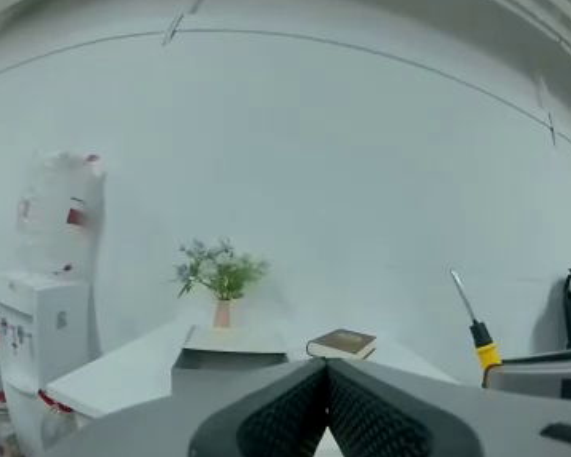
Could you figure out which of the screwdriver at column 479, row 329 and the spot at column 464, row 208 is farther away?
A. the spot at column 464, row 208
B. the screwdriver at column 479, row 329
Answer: A. the spot at column 464, row 208
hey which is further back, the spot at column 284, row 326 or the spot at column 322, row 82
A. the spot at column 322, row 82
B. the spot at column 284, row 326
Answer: A. the spot at column 322, row 82
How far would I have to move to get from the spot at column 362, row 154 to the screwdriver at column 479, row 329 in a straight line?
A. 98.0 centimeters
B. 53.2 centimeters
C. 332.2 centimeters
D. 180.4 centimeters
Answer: A. 98.0 centimeters
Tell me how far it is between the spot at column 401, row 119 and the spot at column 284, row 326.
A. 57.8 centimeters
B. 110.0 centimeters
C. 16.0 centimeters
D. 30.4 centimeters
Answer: B. 110.0 centimeters
